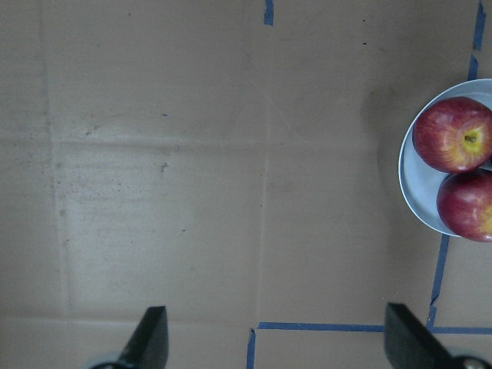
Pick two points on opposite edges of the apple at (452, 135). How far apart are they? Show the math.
Physical span ≈ 7.6 cm
Edge pixels: (452, 98), (452, 172)
Span in the image = 172 − 98 = 74 px
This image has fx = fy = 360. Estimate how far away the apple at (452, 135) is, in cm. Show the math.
Distance from the camera = focal length × physical span / span in the image = 360 × 7.6 / 74 = 37.0 cm
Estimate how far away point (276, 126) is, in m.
0.416
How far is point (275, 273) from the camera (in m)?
0.457
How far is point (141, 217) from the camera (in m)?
0.438
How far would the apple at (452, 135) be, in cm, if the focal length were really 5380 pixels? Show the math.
Distance from the camera = focal length × physical span / span in the image = 5380 × 7.6 / 74 = 552.5 cm
